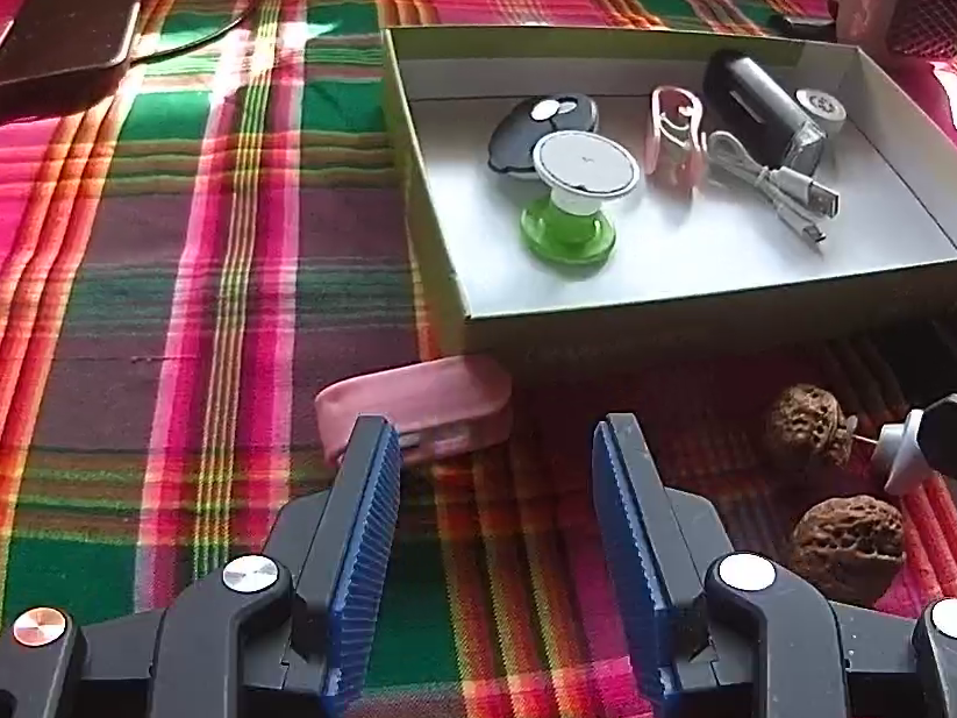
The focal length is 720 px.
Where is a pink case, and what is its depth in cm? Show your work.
Location: (450, 405)
Edges: (319, 433), (511, 393)
Size in the image = √((511 − 319)² + (433 − 393)²) = 196 px
Physical size ≈ 4.7 cm
Depth = focal length × physical size ÷ size in the image = 720 × 4.7 ÷ 196 = 17.3 cm
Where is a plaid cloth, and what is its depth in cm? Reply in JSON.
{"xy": [57, 389], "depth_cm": 17.6}
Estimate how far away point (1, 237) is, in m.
0.212
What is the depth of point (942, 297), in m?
0.230
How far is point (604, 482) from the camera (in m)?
0.106
